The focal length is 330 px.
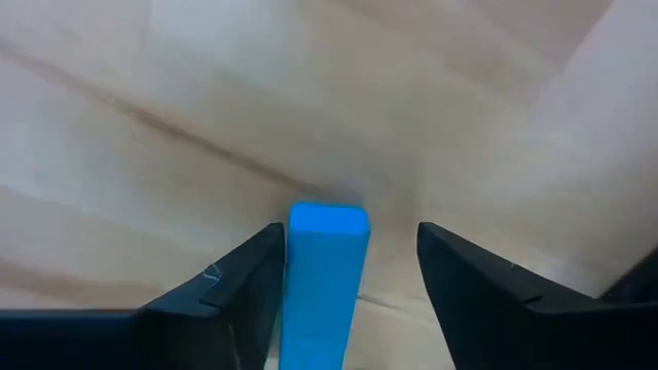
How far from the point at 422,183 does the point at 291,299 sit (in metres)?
0.058

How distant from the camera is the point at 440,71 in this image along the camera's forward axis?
0.097m

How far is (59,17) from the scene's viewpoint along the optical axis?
8.8cm

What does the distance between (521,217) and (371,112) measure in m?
0.070

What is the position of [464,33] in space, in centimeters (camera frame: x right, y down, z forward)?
(3.8, -4.2, 9.2)

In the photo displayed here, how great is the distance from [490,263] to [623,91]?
0.074 m

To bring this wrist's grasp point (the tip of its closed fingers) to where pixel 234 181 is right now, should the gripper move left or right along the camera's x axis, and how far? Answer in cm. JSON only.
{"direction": "left", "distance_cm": 4.1}

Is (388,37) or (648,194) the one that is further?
(648,194)

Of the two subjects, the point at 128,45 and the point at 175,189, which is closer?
the point at 128,45

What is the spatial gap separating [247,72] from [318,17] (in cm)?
2.5

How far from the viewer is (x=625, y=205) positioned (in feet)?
0.393

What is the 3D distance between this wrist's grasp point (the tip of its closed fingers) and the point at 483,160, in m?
0.049

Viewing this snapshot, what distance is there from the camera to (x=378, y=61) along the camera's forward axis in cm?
9.5

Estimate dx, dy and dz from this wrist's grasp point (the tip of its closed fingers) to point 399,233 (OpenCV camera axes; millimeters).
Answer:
(16, 0, 14)

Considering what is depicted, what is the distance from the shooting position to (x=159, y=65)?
0.308ft

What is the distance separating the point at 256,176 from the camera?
0.364 feet

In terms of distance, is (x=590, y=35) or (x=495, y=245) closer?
(x=590, y=35)

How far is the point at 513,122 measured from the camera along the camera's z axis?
0.342 ft

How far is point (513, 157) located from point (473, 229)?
0.098 ft

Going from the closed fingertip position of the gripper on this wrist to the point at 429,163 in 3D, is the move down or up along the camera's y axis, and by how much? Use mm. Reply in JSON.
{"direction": "up", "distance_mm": 25}

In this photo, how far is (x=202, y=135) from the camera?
104 mm

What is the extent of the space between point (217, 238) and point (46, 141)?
2.41 inches

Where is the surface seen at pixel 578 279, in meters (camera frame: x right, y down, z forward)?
(0.104, 0.039, 0.136)

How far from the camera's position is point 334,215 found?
103 mm

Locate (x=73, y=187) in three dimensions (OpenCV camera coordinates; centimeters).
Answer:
(-8.5, 0.1, 11.1)
